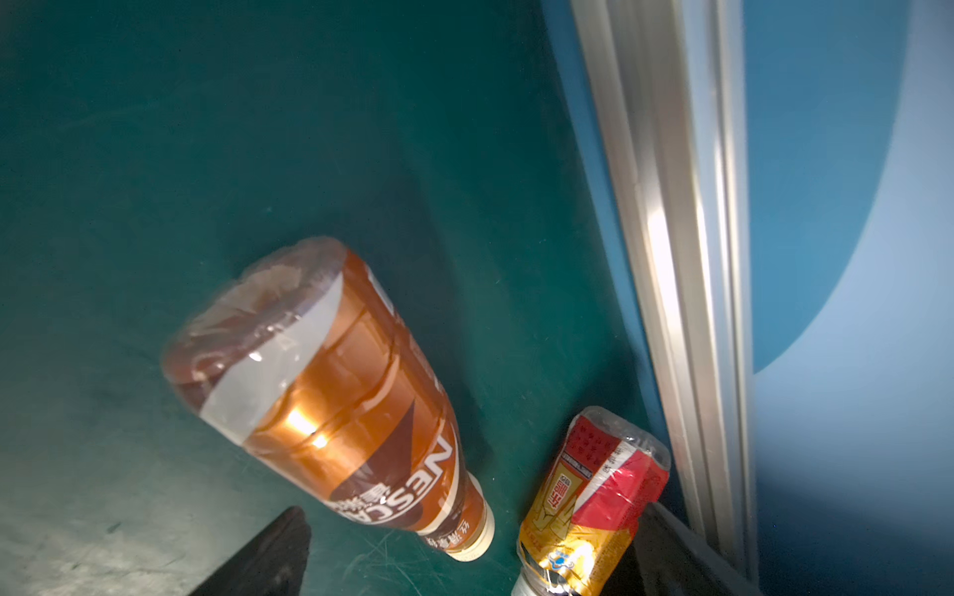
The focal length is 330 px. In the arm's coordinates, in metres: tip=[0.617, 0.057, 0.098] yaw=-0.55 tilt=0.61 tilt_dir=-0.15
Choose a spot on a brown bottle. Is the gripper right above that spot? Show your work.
Brown bottle: at (299, 367)
Going straight down, the gripper lands at: (430, 467)
Gap right in the picture ≈ -0.036 m
Gap up in the picture ≈ 0.044 m
Picture right, in the arm's axes = (cos(yaw), sin(yaw)) = (cos(-0.55), sin(-0.55)) = (0.853, -0.523)
Picture up, in the arm's axes = (-sin(yaw), cos(yaw)) = (0.523, 0.853)
Move = gap right * picture right + gap up * picture up = -0.036 * (0.853, -0.523) + 0.044 * (0.523, 0.853) = (-0.008, 0.056) m
Goal = tip + move = (0.617, 0.057) + (-0.008, 0.056) = (0.609, 0.113) m
Distance to move = sqrt((-0.008)^2 + 0.056^2) = 0.057 m
Lined up (within 0.02 m)? 0.057 >= 0.02, so no
